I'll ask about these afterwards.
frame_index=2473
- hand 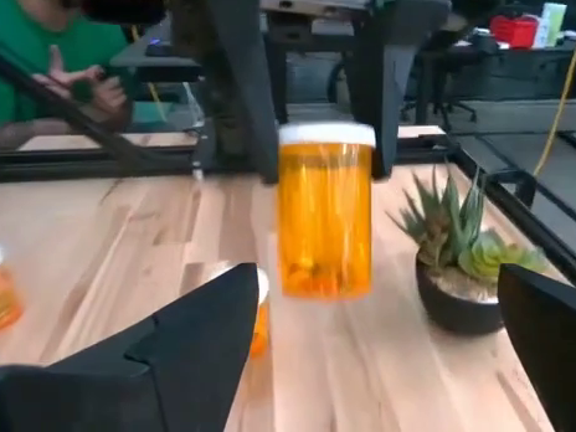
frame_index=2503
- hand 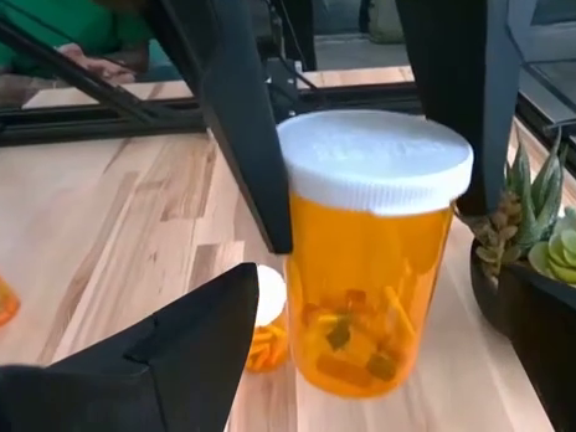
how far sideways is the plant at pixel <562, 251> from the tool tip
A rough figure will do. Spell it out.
Right by one hundred twenty-eight millimetres
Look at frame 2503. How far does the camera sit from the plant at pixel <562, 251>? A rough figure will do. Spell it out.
Two hundred fifty-eight millimetres
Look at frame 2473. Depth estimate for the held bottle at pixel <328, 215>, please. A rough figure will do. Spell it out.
One hundred fifty-six millimetres
